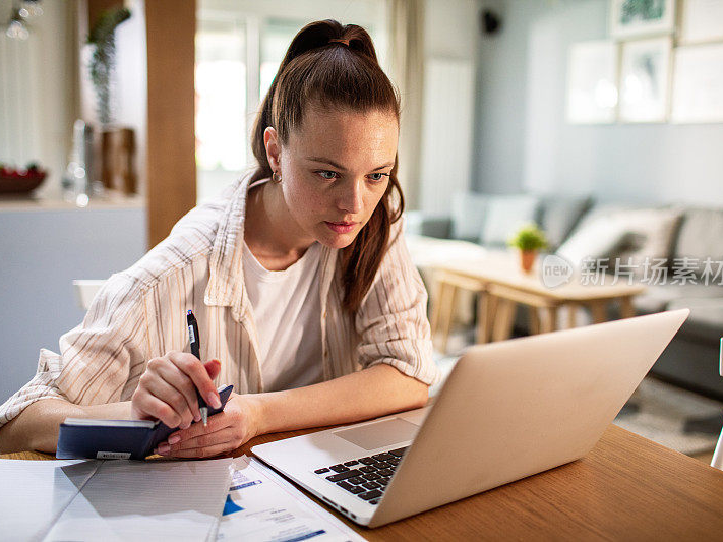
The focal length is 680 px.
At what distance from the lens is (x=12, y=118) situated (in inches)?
196

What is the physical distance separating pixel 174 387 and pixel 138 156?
1.83 meters

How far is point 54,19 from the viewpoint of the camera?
5026 millimetres

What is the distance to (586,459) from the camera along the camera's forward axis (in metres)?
0.89

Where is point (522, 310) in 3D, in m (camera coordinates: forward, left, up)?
(4.40, -1.05, -0.26)

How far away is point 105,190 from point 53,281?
0.88 meters

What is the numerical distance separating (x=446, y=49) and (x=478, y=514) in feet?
20.2

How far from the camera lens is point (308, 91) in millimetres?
1015

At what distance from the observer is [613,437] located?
972 millimetres

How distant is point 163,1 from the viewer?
6.92 ft

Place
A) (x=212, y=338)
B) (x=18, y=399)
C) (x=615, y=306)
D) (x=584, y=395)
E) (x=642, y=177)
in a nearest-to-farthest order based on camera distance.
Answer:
(x=584, y=395) < (x=18, y=399) < (x=212, y=338) < (x=615, y=306) < (x=642, y=177)

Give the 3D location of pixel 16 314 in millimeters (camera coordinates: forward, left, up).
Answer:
(2286, 1167, -148)

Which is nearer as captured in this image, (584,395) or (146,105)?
(584,395)

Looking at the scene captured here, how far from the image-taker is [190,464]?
835 mm

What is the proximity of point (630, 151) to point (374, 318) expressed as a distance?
4.24 m

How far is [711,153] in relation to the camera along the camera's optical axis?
14.1ft

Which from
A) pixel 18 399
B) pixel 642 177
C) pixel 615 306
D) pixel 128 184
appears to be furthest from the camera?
pixel 642 177

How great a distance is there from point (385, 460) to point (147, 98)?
5.51ft

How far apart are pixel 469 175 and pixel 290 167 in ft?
18.9

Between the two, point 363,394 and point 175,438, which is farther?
point 363,394

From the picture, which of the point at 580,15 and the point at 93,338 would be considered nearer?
the point at 93,338

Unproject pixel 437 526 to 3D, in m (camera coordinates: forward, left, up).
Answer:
(0.71, -0.08, -0.27)

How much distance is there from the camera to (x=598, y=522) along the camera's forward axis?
0.73 meters
